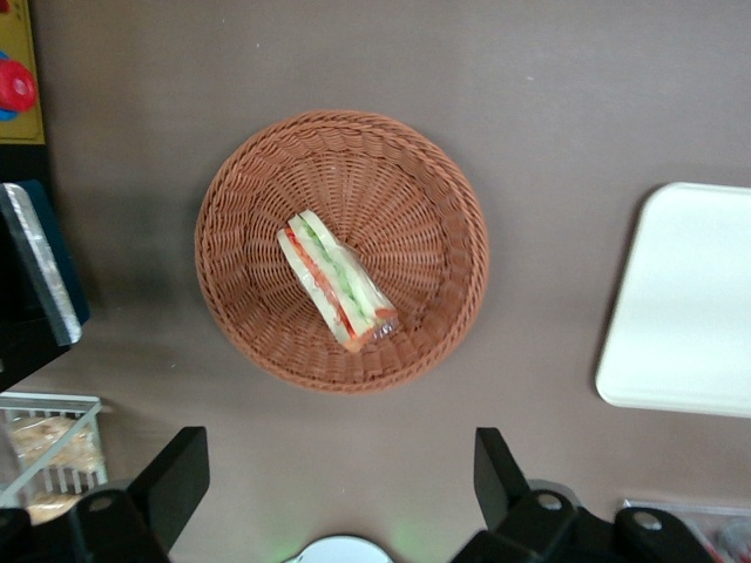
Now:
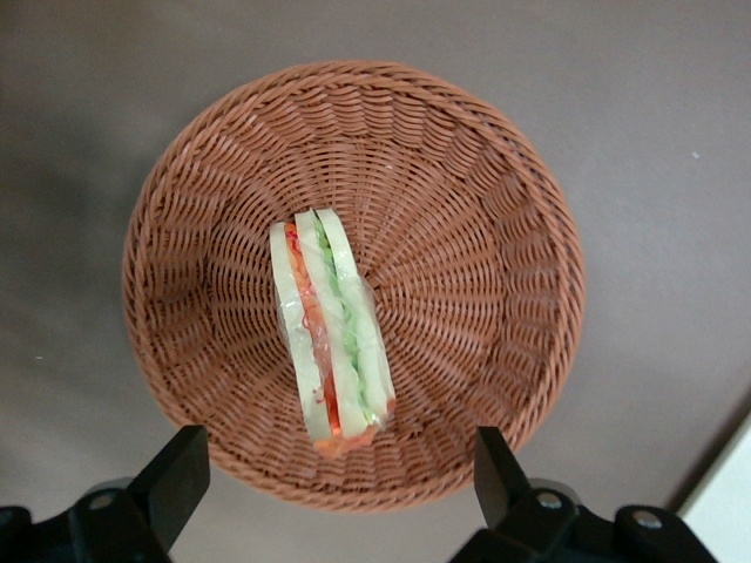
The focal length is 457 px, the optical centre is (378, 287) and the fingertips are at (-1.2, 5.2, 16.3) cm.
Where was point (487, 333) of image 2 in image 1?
[437, 248]
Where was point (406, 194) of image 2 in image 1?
[350, 181]
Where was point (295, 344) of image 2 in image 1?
[315, 297]
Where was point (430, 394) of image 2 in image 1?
[417, 299]
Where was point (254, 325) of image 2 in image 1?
[291, 297]
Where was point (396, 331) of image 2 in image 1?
[378, 268]
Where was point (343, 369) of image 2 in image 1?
[345, 301]
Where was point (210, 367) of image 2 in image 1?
[276, 332]
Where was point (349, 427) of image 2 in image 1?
[359, 331]
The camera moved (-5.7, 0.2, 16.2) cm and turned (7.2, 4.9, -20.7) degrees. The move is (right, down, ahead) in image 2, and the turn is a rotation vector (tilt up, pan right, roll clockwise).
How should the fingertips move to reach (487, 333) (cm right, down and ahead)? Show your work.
Same point in image 1: (437, 248)
Lens distortion: small
With the camera's turn undone = (437, 248) rotated by (-7.2, -4.9, 20.7) degrees = (398, 321)
Disparity in x = 398 - 487 = -89 px
Pixels from centre = 398 - 378 = 20 px
Depth = (focal length · move right - pixels from centre · move ahead) / disparity = (457 · (-5.7) - 20 · 16.2) / (-89) = (-2604.9 - 324) / (-89) = -2928.9 / (-89) = 32.9 cm
Right of the camera = (x - centre x) · depth / focal length = (487 - 378) · 32.9 / 457 = 7.8 cm
Down from the camera = (y - centre y) · depth / focal length = (333 - 287) · 32.9 / 457 = 3.3 cm
Offset = (right, down, depth) - fingertips = (7.8, 3.3, 32.9) - (-1.2, 5.2, 16.3) = (9.0, -1.9, 16.6) cm
Between the fingers? no
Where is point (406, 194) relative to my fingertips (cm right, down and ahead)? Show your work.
Same point in image 1: (350, 181)
Lens distortion: small
With the camera's turn undone = (350, 181) rotated by (-7.2, -4.9, 20.7) degrees = (341, 229)
Disparity in x = 341 - 406 = -65 px
Pixels from centre = 341 - 378 = -37 px
Depth = (focal length · move right - pixels from centre · move ahead) / disparity = (457 · (-5.7) - (-37) · 16.2) / (-65) = (-2604.9 - (-599.4)) / (-65) = -2005.5 / (-65) = 30.9 cm
Right of the camera = (x - centre x) · depth / focal length = (406 - 378) · 30.9 / 457 = 1.9 cm
Down from the camera = (y - centre y) · depth / focal length = (194 - 287) · 30.9 / 457 = -6.3 cm
Offset = (right, down, depth) - fingertips = (1.9, -6.3, 30.9) - (-1.2, 5.2, 16.3) = (3.1, -11.5, 14.6) cm
Between the fingers? no
